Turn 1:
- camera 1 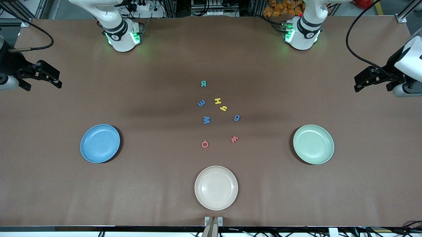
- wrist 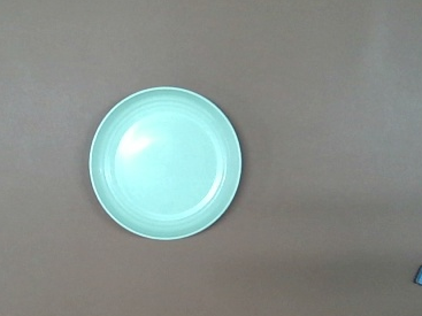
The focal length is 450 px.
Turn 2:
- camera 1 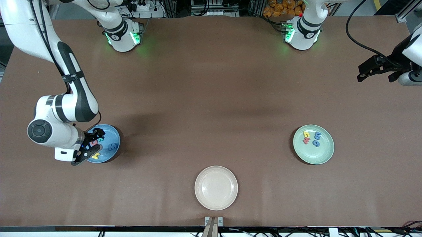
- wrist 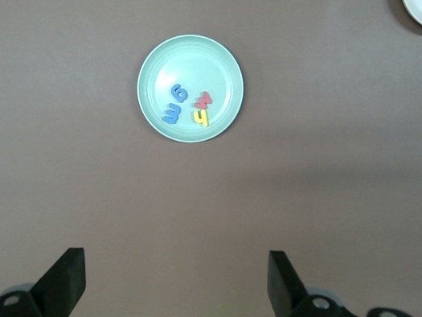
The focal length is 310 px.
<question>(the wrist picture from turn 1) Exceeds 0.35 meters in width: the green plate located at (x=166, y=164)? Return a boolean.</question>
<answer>false</answer>
